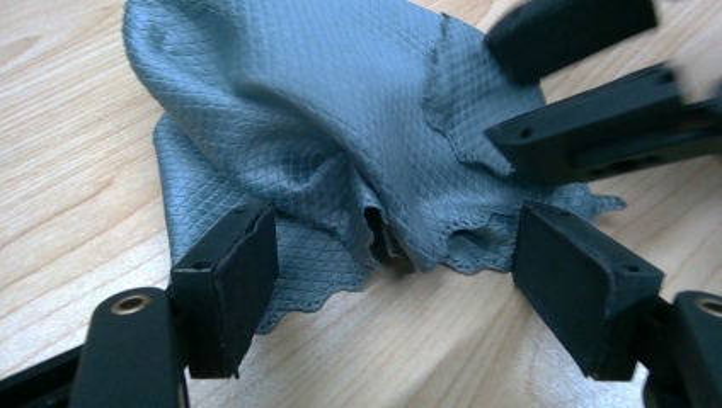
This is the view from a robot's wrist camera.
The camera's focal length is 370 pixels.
1. Let me know the depth of the point at (77, 264).
Approximately 10.9cm.
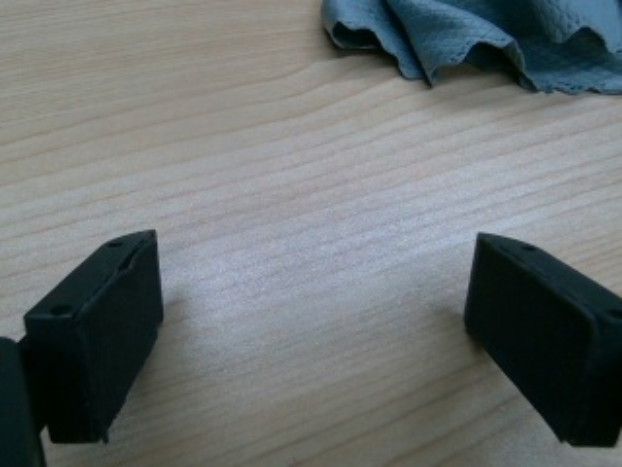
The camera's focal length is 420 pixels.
2. Let me know the depth of the point at (343, 407).
Approximately 9.4cm.
